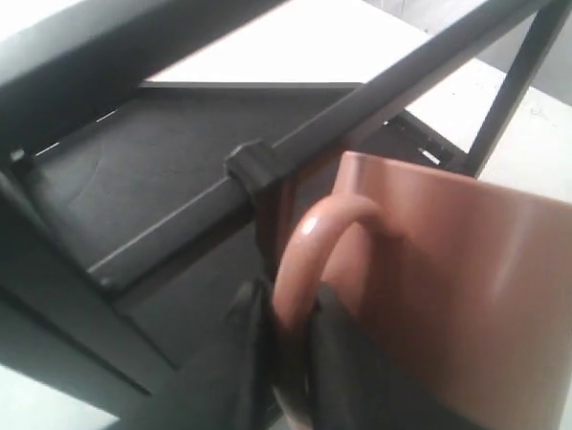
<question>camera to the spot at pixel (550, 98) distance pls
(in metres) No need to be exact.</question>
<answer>0.58 m.</answer>
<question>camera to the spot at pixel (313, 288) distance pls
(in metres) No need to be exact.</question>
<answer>0.10 m.</answer>
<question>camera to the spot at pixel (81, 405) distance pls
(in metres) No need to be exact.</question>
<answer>0.40 m.</answer>
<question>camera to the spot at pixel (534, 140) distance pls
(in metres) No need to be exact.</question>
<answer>0.55 m.</answer>
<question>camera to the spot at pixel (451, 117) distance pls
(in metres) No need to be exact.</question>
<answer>0.56 m.</answer>
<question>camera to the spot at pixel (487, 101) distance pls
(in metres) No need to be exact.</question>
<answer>0.58 m.</answer>
